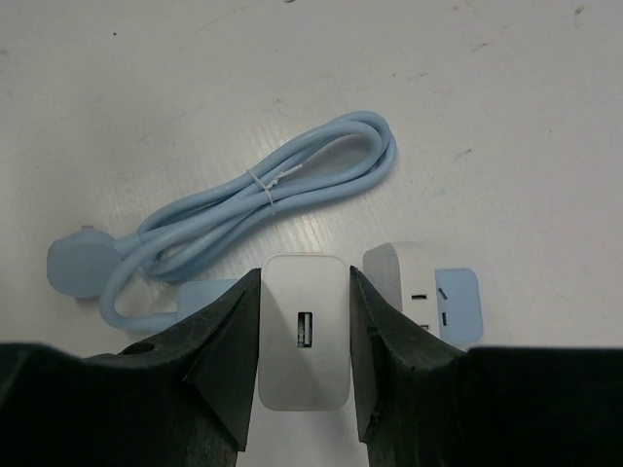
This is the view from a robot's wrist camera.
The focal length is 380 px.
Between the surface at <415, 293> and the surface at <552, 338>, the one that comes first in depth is the surface at <415, 293>.
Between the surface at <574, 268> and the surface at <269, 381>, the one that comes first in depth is the surface at <269, 381>.
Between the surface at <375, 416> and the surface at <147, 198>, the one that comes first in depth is the surface at <375, 416>.
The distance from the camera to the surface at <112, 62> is 253 mm.
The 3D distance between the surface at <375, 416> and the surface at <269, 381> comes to 63 mm.
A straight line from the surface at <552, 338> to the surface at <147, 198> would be 276 mm long.
